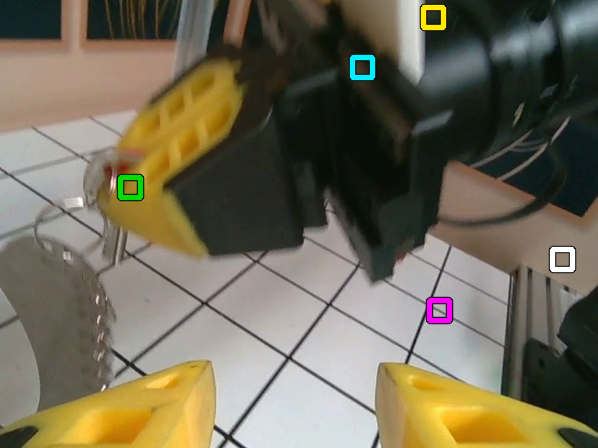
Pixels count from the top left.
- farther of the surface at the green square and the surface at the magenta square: The surface at the magenta square.
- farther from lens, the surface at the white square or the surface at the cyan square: The surface at the white square.
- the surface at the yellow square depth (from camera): 13.7 centimetres.
